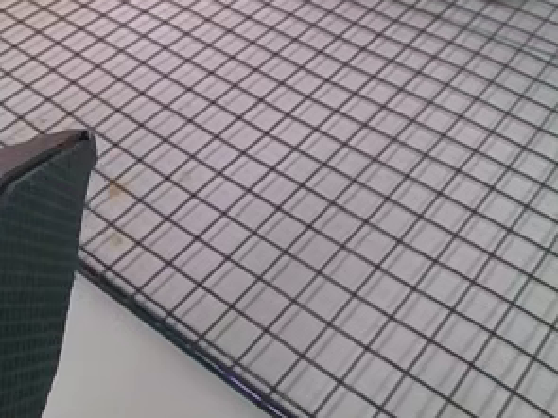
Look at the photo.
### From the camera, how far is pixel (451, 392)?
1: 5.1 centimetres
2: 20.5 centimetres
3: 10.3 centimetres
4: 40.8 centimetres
2

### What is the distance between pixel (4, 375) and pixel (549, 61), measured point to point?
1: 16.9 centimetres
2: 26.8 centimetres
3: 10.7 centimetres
2

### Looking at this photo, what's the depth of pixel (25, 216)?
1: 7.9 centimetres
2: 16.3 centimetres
1

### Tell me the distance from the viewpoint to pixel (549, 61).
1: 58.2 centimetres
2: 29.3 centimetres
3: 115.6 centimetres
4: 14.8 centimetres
2

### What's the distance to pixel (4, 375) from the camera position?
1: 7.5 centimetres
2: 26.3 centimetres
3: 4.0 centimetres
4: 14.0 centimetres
1

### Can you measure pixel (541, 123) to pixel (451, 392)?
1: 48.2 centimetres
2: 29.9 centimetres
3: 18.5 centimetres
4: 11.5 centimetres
4

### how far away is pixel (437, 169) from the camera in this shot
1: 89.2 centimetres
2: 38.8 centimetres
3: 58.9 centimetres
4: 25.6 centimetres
4

